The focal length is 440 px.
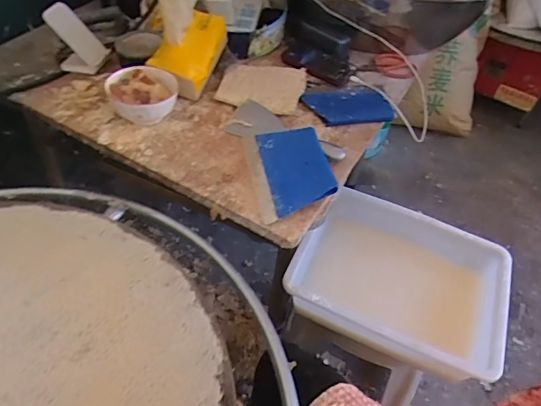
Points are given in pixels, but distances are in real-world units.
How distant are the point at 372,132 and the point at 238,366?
633 millimetres

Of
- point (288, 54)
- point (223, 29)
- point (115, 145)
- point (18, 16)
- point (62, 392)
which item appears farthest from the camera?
point (18, 16)

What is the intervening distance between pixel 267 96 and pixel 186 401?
1.943 ft

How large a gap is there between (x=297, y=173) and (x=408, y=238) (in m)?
0.333

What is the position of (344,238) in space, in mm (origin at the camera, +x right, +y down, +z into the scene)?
(153, 75, 904)

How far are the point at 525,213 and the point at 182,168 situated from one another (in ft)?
4.158

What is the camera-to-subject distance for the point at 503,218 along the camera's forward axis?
57.25 inches

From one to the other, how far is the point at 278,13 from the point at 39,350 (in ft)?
2.831

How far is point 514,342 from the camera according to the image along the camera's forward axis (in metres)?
1.157

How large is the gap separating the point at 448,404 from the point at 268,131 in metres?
0.784

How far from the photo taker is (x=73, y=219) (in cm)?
58.4

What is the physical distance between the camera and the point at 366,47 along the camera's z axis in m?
1.006

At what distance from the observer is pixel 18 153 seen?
3.882 ft

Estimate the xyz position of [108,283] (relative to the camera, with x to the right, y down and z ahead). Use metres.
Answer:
(-0.195, 0.097, 0.524)

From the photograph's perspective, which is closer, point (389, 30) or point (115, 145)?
point (115, 145)

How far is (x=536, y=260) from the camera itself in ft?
4.334

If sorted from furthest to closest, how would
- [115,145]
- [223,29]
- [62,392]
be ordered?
[223,29]
[115,145]
[62,392]

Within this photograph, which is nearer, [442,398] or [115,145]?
[115,145]

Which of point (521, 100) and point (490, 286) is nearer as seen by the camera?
point (490, 286)

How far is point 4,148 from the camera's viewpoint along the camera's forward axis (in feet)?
3.771

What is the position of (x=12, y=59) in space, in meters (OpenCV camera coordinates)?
(-0.551, -0.305, 0.929)

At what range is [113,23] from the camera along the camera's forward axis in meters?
0.973

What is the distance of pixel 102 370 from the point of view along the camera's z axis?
452mm
